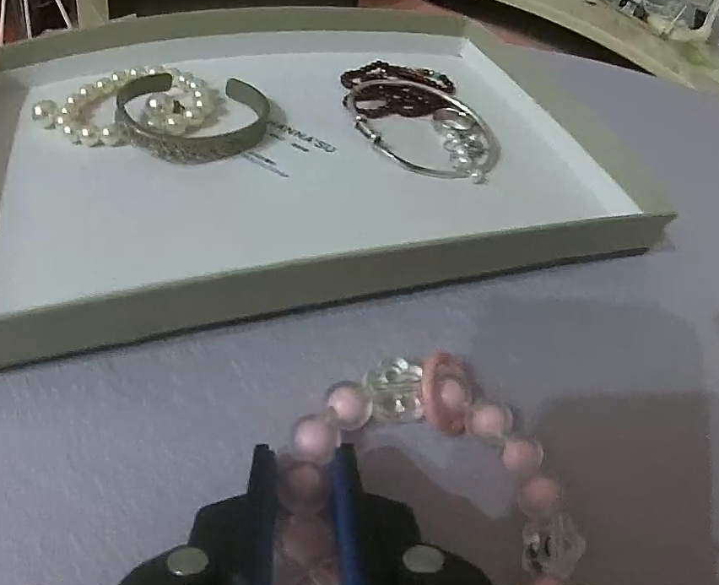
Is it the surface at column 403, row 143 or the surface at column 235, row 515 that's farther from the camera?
The surface at column 403, row 143.
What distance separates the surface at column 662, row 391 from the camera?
6.7 inches.
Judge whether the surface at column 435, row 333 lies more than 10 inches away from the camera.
No.
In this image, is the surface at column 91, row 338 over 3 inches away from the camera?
Yes.
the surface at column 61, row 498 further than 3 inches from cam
Yes.
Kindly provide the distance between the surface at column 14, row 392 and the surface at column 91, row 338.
1.2 inches.
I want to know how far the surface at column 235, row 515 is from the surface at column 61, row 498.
2.2 inches.
